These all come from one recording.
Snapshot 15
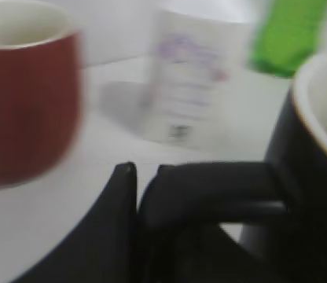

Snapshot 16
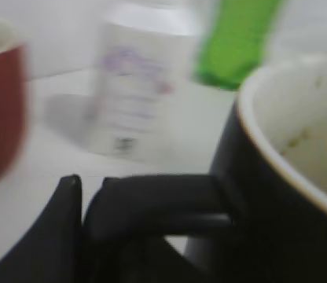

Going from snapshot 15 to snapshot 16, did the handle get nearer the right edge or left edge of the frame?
Left edge.

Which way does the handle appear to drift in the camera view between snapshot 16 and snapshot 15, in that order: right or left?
Right.

